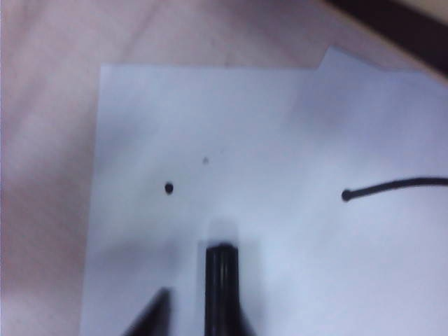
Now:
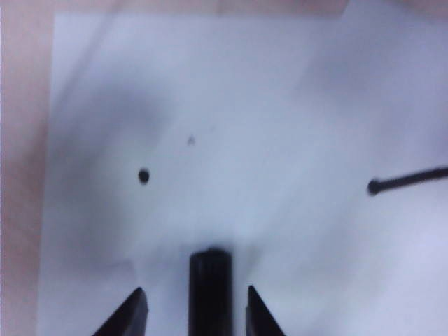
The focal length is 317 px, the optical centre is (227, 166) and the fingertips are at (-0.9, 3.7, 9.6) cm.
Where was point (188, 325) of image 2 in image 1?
[205, 307]
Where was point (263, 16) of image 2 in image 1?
[258, 69]
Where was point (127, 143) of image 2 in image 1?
[156, 162]
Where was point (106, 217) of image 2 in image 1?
[139, 220]
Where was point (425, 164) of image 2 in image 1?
[386, 178]
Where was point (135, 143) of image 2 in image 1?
[162, 163]
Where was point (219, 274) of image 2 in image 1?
[229, 262]
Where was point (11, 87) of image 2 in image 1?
[65, 119]
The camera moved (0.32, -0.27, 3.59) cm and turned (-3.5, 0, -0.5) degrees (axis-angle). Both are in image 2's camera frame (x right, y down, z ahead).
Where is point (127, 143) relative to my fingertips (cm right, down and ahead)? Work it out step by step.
In image 1: (156, 162)
Lens distortion: small
Corrected for the turn = (156, 162) rotated by (3.5, 0, 0.5) degrees = (156, 142)
Shift in x = 156 - 127 = 29 px
Pixels from centre = 156 - 227 = -71 px
Depth = (focal length * move right - pixels from centre * move ahead) / shift = (317 * 0.32 - (-71) * 3.59) / 29 = (101.44 - (-254.89)) / 29 = 356.33 / 29 = 12.3 cm
Right of the camera = (x - centre x) * depth / focal length = (127 - 227) * 12.3 / 317 = -3.9 cm
Down from the camera = (y - centre y) * depth / focal length = (143 - 166) * 12.3 / 317 = -0.9 cm
Offset = (right, down, depth) - fingertips = (-3.9, -0.9, 12.3) - (-0.9, 3.7, 9.6) = (-3.0, -4.6, 2.7) cm
Between the fingers? no
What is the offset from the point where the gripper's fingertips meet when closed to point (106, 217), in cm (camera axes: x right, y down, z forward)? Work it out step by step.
In image 1: (139, 220)
Lens distortion: small
Corrected for the turn = (139, 220) rotated by (3.5, 0, 0.5) degrees = (139, 199)
Shift in x = 139 - 106 = 33 px
Pixels from centre = 139 - 227 = -88 px
Depth = (focal length * move right - pixels from centre * move ahead) / shift = (317 * 0.32 - (-88) * 3.59) / 33 = (101.44 - (-315.92)) / 33 = 417.36 / 33 = 12.6 cm
Right of the camera = (x - centre x) * depth / focal length = (106 - 227) * 12.6 / 317 = -4.8 cm
Down from the camera = (y - centre y) * depth / focal length = (217 - 166) * 12.6 / 317 = 2.0 cm
Offset = (right, down, depth) - fingertips = (-4.8, 2.0, 12.6) - (-0.9, 3.7, 9.6) = (-3.9, -1.7, 3.0) cm
Between the fingers? no
